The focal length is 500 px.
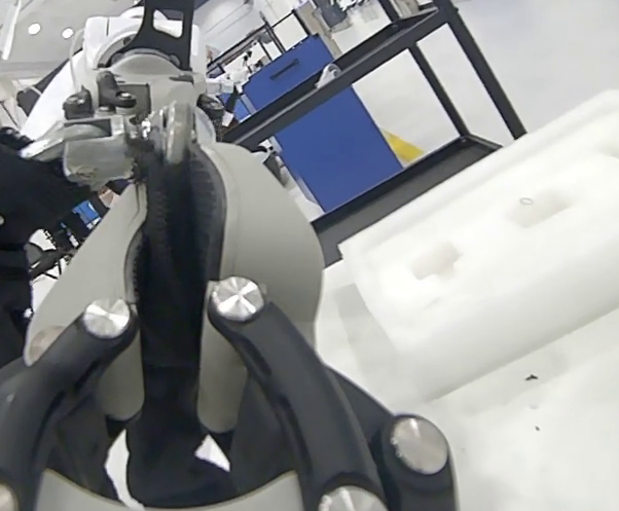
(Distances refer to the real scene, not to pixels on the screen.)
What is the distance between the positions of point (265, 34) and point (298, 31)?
0.311 metres

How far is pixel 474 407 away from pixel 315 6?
15.023ft

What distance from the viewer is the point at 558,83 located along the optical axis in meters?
2.130

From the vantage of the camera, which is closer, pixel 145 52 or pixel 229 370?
pixel 229 370

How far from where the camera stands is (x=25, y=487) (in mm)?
60

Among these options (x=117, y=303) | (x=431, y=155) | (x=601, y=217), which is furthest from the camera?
(x=431, y=155)

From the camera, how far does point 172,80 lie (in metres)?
0.251

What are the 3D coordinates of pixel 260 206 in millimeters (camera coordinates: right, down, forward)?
(-12, -12, 120)

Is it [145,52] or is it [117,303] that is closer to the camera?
[117,303]

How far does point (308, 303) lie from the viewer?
0.388 feet

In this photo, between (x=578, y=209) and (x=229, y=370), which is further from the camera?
(x=578, y=209)

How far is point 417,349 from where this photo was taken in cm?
36.6

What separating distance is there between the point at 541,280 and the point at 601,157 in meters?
0.165

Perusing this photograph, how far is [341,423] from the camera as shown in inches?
2.98

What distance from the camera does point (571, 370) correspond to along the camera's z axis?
34.3cm

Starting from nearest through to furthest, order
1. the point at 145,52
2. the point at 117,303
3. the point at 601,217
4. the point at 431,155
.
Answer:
the point at 117,303 < the point at 145,52 < the point at 601,217 < the point at 431,155

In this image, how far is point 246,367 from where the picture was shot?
8.7 cm

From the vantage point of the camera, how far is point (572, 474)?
0.956 feet

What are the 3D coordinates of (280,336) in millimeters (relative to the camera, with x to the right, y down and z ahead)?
(-5, 14, 87)

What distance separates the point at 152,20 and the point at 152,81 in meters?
0.066

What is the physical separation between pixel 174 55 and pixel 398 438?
0.918 ft

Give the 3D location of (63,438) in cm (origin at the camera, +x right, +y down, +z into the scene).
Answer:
(-3.8, 2.9, 7.4)

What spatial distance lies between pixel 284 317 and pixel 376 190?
1078 mm
